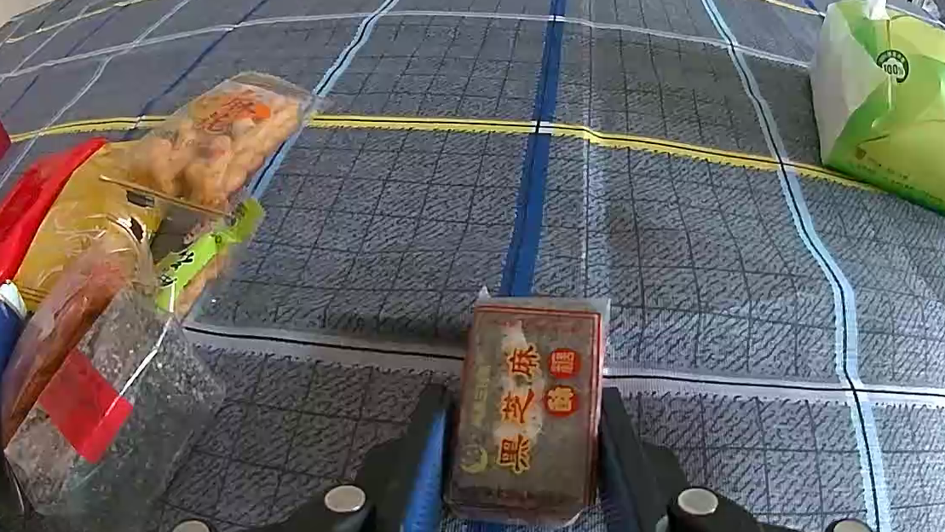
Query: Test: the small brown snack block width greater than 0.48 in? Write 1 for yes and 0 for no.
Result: 1
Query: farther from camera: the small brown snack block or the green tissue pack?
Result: green tissue pack
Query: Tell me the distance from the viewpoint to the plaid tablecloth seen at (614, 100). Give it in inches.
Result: 8.8
